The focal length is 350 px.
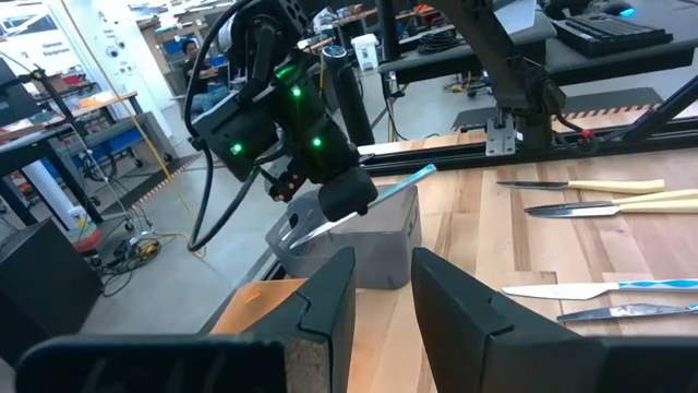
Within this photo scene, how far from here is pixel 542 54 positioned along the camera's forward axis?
0.898 metres

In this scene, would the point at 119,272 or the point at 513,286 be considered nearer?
the point at 513,286

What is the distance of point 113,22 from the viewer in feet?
15.177

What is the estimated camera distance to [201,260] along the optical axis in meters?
2.550

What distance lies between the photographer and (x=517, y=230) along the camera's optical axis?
0.482 metres

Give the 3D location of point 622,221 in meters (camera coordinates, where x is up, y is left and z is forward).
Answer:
(-0.027, -0.343, 0.443)

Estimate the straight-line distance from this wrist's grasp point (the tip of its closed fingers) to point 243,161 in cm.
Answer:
28.4

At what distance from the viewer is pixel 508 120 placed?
0.755m

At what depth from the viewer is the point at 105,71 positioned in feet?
14.779

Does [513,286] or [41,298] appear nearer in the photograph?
[513,286]

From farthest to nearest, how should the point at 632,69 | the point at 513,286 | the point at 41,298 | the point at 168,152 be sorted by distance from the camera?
the point at 168,152 → the point at 41,298 → the point at 632,69 → the point at 513,286

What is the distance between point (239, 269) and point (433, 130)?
6.713 feet

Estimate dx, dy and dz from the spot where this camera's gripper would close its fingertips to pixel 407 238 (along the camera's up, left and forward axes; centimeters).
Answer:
(-2.9, -5.8, 32.8)

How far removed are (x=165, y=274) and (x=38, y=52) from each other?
341.5 centimetres

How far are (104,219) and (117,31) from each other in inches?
108.35

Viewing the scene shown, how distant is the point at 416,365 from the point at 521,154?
447 mm

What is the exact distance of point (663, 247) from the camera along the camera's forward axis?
1.281 feet

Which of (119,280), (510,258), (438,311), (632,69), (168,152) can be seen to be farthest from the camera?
(168,152)

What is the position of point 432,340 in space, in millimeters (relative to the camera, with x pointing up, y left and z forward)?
(-34, -20, 87)

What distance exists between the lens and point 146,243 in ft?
9.768

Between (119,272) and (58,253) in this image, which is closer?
(58,253)

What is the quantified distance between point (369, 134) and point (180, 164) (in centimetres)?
372.9

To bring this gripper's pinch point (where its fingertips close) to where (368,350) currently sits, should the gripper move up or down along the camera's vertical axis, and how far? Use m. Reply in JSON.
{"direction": "down", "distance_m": 0.143}

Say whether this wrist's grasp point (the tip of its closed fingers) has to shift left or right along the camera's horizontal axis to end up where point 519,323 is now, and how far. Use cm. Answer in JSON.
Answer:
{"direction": "right", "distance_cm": 1.9}

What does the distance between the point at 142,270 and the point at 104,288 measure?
272 millimetres

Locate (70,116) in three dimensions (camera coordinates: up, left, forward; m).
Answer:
(0.662, 2.232, 2.768)

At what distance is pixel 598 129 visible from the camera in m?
0.618
